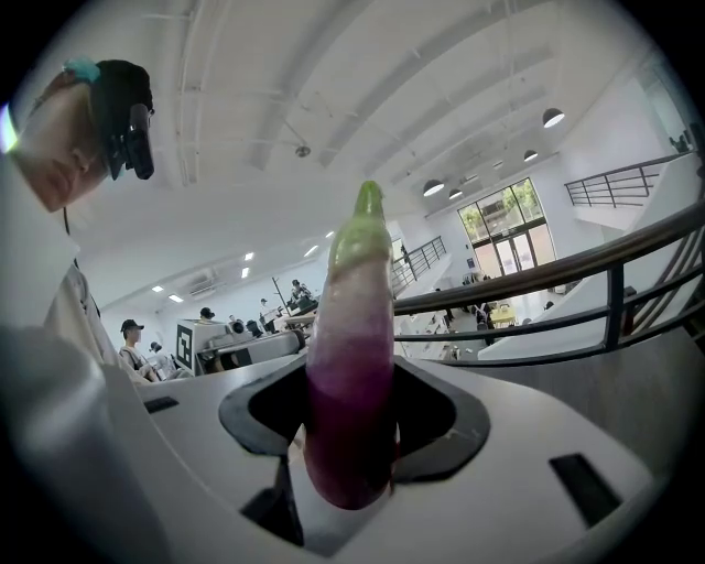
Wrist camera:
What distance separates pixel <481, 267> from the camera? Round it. 20 ft
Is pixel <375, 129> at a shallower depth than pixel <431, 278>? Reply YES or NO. YES
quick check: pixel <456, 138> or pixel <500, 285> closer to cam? pixel <500, 285>
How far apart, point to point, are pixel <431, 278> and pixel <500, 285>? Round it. 17 ft
